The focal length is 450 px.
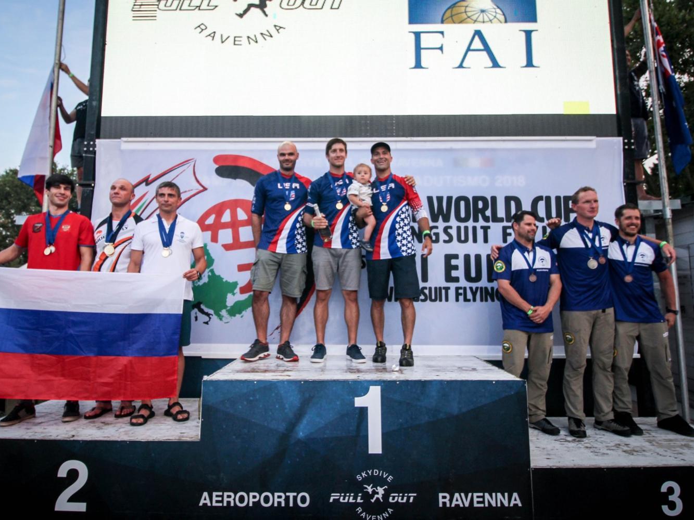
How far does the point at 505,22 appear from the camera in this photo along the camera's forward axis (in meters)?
4.40

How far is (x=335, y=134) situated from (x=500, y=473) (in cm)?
311

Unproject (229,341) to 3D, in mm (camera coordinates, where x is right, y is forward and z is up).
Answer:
(-1073, 4105, -746)

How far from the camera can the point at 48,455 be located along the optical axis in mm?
2758

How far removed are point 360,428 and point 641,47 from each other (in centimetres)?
1341

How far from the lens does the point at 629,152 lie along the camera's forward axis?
4293 mm

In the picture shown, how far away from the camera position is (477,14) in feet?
14.5

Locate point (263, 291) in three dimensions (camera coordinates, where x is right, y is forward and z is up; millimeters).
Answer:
(-700, 3770, -264)

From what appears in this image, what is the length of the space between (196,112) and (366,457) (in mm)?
3443

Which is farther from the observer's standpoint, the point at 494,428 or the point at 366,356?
the point at 366,356

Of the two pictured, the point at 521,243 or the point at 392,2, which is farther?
the point at 392,2

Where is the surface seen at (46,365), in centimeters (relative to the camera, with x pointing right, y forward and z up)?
(-219, 323, -77)

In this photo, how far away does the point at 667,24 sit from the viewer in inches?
442

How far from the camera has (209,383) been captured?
275cm

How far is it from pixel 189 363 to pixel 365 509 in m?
2.16

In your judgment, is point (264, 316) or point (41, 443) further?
point (264, 316)

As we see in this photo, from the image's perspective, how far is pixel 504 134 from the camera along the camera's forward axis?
4329 mm

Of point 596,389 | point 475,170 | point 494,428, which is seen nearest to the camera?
point 494,428

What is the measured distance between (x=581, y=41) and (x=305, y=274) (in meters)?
3.46

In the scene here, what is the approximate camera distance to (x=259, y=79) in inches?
170

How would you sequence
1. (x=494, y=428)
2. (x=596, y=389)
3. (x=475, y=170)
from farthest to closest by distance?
(x=475, y=170) > (x=596, y=389) > (x=494, y=428)

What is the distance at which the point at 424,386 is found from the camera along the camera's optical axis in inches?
109

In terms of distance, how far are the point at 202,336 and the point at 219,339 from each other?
158mm
